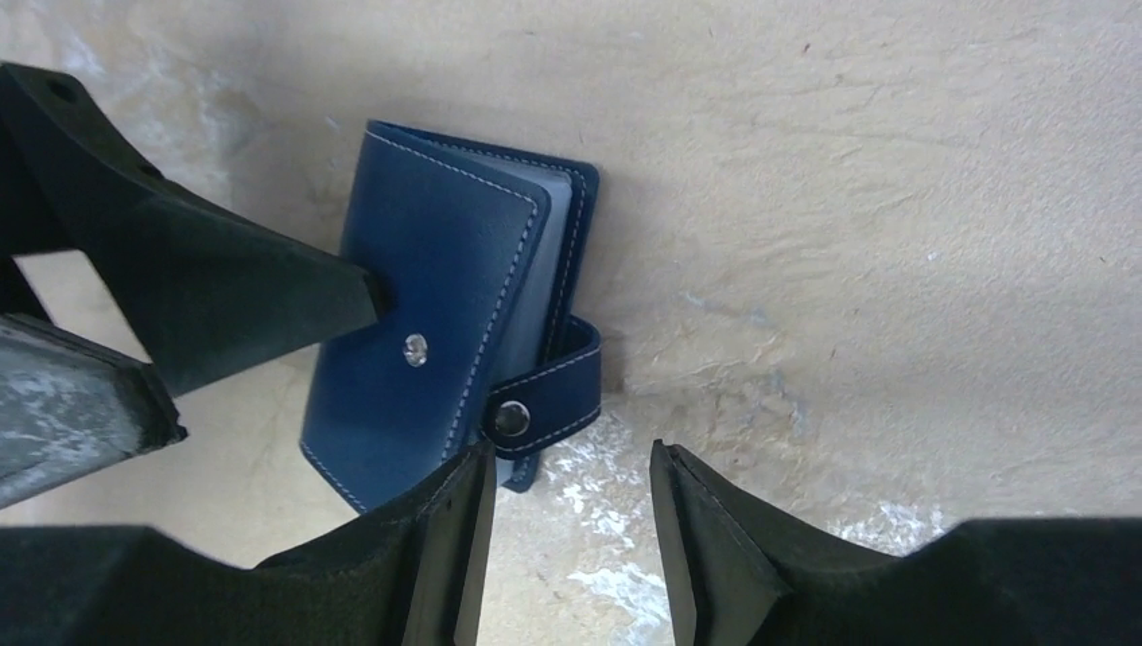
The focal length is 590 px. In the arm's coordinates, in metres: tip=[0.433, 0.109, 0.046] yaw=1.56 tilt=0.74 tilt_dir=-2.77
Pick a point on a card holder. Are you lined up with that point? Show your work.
Card holder: at (469, 369)
Going straight down, the gripper lands at: (608, 440)
Error right in the image ≈ -0.026 m
Error up in the image ≈ 0.026 m
Image right, in the arm's axes = (cos(yaw), sin(yaw)) = (cos(1.56), sin(1.56)) = (0.011, 1.000)
Image up, in the arm's axes = (-sin(yaw), cos(yaw)) = (-1.000, 0.011)
Move = error right × image right + error up × image up = -0.026 × (0.011, 1.000) + 0.026 × (-1.000, 0.011) = (-0.026, -0.026) m
Goal = tip + move = (0.433, 0.109) + (-0.026, -0.026) = (0.407, 0.083) m
Length of the move = √((-0.026)² + (-0.026)²) = 0.037 m
Lined up (within 0.02 m)? 0.037 ≥ 0.02, so no
